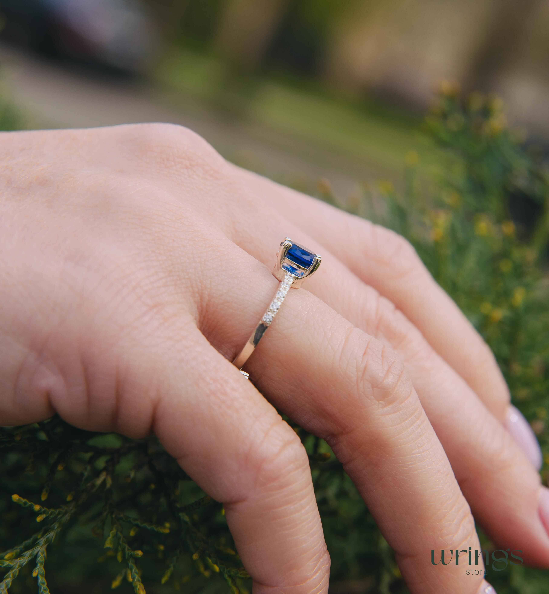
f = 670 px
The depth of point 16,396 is 9.9 cm.
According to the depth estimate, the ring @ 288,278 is 11.0 cm from the camera.
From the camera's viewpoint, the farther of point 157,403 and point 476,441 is point 476,441.
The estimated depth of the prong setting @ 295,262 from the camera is 10.8 cm.
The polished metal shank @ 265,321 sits 10.6 cm from the camera.
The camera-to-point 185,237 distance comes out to 10.8 cm.
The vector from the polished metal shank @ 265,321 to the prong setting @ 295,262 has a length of 1.1 cm.
